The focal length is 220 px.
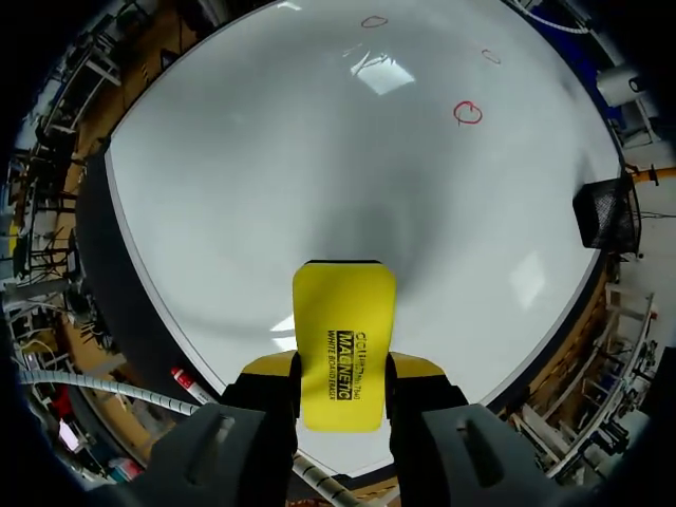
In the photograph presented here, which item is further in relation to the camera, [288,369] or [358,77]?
[358,77]

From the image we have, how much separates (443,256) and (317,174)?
116 millimetres

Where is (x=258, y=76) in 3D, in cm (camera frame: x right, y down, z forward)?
(-8.4, -17.8, 15.2)

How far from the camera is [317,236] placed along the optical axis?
16.2cm

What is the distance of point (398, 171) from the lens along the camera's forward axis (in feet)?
0.522

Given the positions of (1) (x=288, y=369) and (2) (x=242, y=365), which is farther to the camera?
(2) (x=242, y=365)

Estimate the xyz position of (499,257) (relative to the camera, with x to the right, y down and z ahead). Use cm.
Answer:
(13.9, -0.1, 16.4)

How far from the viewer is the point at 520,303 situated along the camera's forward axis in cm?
16.8

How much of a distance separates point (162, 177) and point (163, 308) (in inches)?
5.20

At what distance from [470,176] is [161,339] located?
0.348m

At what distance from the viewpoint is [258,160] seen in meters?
0.158

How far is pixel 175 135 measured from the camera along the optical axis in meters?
0.155

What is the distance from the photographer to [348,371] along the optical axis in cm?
9.4

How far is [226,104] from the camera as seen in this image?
15.4cm

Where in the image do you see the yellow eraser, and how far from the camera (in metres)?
(343, 311), 0.091 metres

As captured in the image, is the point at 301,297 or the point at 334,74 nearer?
the point at 301,297

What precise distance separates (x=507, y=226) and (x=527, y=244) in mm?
35

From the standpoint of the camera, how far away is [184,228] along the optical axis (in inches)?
6.34
